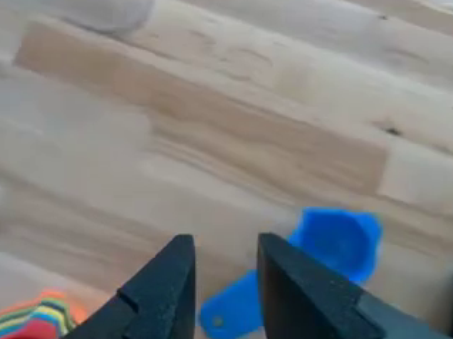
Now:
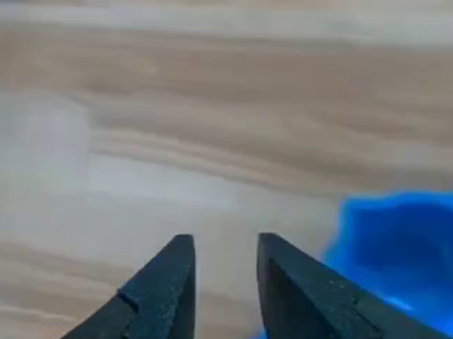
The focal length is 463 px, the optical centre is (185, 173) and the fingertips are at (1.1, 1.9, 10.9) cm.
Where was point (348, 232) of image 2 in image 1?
[306, 225]
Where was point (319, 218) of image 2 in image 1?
[287, 219]
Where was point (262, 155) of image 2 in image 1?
[258, 176]
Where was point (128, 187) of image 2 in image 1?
[170, 177]
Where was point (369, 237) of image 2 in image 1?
[315, 231]
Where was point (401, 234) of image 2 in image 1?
[330, 232]
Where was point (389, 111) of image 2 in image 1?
[329, 168]
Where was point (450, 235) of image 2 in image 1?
[353, 237]
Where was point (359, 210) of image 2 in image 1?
[311, 214]
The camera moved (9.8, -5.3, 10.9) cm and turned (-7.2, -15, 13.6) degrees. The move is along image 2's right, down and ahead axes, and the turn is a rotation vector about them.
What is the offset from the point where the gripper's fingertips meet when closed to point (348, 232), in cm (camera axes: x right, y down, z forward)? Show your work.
Match in image 1: (306, 225)
Lens distortion: small
Without the rotation = (306, 225) rotated by (7.2, 15, -13.6) degrees = (450, 121)
Shift in y = 121 - 232 = -111 px
Pixels from centre = 121 - 173 = -52 px
Depth = (focal length * move down - pixels from centre * move ahead) / shift = (463 * (-5.3) - (-52) * 10.9) / (-111) = (-2453.9 - (-566.8)) / (-111) = -1887.1 / (-111) = 17.0 cm
Right of the camera = (x - centre x) * depth / focal length = (348 - 185) * 17.0 / 463 = 6.0 cm
Down from the camera = (y - centre y) * depth / focal length = (232 - 173) * 17.0 / 463 = 2.2 cm
From the fingertips = (right, down, depth) - fingertips = (6.0, 2.2, 17.0) - (1.1, 1.9, 10.9) = (4.9, 0.3, 6.1) cm
Between the fingers? no
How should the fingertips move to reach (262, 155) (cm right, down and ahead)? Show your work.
Match in image 1: (258, 176)
Lens distortion: small
Without the rotation = (258, 176) rotated by (7.2, 15, -13.6) degrees = (382, 81)
Shift in x = 382 - 262 = 120 px
Pixels from centre = 382 - 185 = 197 px
Depth = (focal length * move right - pixels from centre * move ahead) / shift = (463 * 9.8 - 197 * 10.9) / 120 = (4537.4 - 2147.3) / 120 = 2390.1 / 120 = 19.9 cm
Right of the camera = (x - centre x) * depth / focal length = (262 - 185) * 19.9 / 463 = 3.3 cm
Down from the camera = (y - centre y) * depth / focal length = (155 - 173) * 19.9 / 463 = -0.8 cm
From the fingertips = (right, down, depth) - fingertips = (3.3, -0.8, 19.9) - (1.1, 1.9, 10.9) = (2.2, -2.7, 9.0) cm
Between the fingers? no
